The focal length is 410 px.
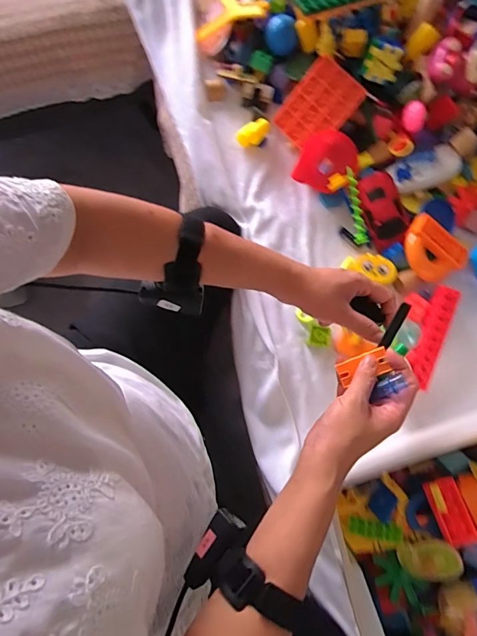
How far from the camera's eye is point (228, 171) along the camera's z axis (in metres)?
0.675

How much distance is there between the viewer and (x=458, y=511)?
45.6cm

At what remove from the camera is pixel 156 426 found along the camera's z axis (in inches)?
17.35

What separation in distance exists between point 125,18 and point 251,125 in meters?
0.325

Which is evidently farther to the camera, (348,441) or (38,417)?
(348,441)

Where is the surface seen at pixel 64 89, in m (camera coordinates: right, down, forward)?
(-0.344, -0.452, 0.804)

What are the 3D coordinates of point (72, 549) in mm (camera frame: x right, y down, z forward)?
(-95, 132, 232)

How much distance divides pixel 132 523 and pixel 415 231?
552 millimetres

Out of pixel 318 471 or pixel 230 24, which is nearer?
pixel 318 471

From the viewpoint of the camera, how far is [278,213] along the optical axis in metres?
0.667

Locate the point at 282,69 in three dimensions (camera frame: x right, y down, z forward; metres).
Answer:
(0.074, -0.416, 0.681)

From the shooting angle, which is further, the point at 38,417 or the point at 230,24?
the point at 230,24

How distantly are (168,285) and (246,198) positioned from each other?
31.6 cm

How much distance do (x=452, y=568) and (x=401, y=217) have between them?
46.6cm

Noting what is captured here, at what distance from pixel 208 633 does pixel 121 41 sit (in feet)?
2.993

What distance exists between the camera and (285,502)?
38.0cm

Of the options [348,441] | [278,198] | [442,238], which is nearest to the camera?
[348,441]

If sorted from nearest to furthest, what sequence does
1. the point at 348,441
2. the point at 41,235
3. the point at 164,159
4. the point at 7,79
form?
the point at 41,235 → the point at 348,441 → the point at 7,79 → the point at 164,159

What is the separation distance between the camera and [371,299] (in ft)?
1.524

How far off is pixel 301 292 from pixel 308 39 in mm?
493

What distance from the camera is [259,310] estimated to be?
0.639m

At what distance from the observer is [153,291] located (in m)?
0.436

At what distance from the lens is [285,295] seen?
43.5cm
